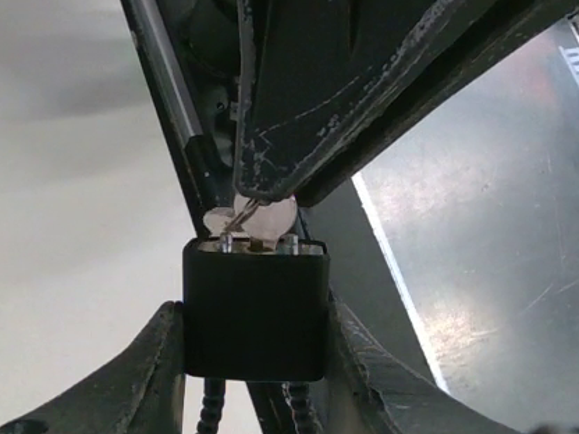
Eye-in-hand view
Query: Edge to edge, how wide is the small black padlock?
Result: Something like 3.3 cm.
